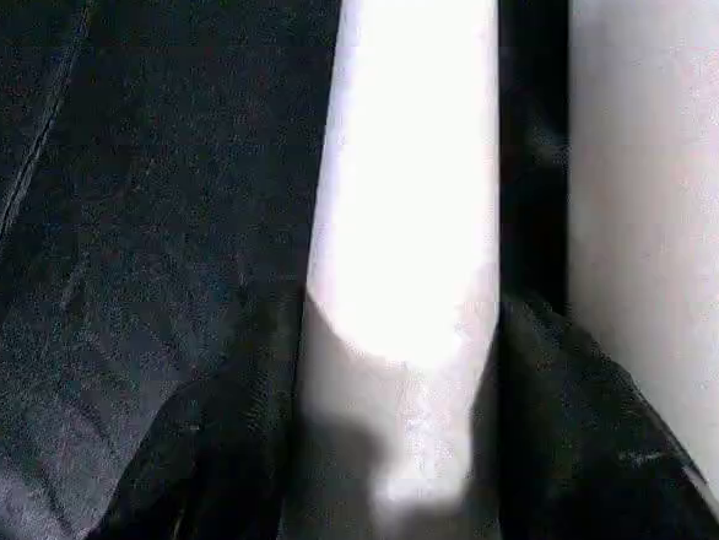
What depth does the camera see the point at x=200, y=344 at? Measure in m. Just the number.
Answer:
0.150
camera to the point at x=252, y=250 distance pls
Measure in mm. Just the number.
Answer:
157
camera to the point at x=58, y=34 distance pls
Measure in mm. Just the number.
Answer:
176
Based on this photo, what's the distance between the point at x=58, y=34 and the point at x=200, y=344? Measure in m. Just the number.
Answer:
0.128
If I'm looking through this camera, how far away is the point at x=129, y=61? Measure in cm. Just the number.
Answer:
17.3
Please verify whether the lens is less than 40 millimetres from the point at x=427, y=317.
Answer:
nope
